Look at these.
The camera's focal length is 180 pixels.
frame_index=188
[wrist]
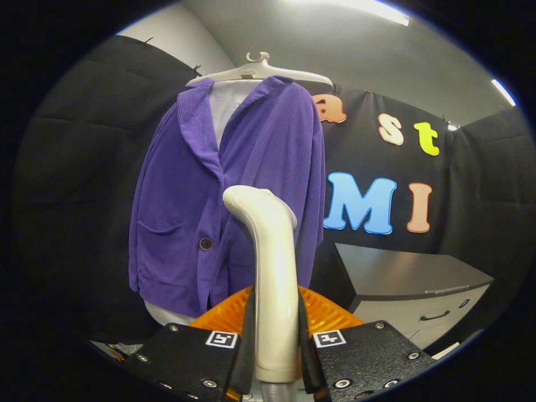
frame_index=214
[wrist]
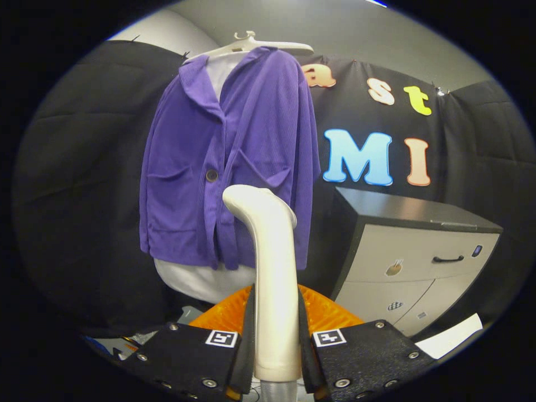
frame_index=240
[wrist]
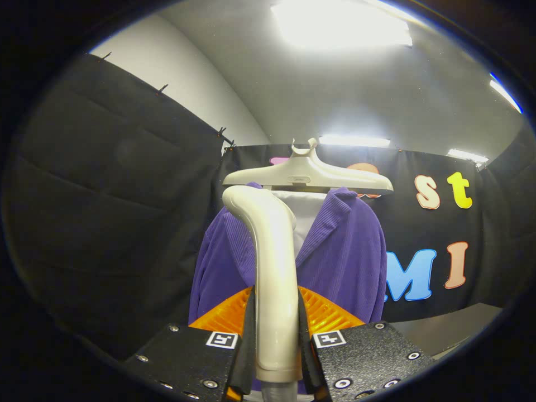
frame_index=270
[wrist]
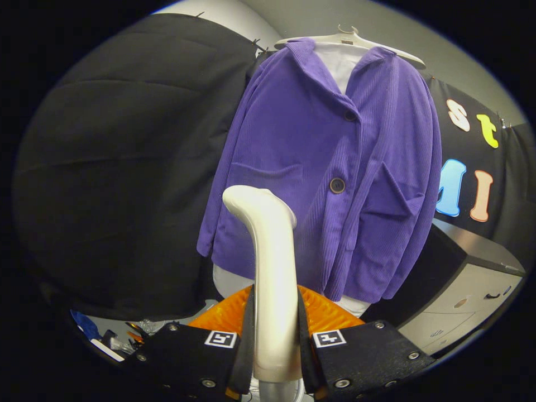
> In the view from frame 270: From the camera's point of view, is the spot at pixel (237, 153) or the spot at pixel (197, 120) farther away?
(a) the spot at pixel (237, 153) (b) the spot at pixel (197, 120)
(b)
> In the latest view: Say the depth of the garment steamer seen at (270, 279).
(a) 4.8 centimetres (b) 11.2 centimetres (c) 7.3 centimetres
(b)
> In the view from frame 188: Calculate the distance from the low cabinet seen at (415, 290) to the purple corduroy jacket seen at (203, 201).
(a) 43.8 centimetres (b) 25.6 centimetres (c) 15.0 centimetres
(a)
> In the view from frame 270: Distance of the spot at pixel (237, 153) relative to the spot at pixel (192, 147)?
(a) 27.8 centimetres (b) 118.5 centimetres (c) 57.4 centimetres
(c)
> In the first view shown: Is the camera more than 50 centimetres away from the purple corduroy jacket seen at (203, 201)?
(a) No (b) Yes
(a)
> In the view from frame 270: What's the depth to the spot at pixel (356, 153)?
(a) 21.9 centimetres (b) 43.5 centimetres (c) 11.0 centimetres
(a)
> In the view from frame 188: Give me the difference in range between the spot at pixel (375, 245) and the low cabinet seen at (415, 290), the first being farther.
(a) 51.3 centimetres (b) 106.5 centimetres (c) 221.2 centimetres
(a)
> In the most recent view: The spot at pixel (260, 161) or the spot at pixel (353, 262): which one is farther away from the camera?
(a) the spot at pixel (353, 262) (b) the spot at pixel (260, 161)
(b)
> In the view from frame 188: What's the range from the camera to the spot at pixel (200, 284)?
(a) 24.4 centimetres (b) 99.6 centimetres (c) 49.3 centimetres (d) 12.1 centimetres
(a)
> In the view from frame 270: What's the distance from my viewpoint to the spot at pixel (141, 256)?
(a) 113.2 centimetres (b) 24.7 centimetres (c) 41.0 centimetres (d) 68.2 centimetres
(d)
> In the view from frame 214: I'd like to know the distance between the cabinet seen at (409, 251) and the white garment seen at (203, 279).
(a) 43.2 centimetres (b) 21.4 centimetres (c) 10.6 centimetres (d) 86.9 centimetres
(a)
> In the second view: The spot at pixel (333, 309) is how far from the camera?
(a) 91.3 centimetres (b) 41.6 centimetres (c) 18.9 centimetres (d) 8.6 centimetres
(d)
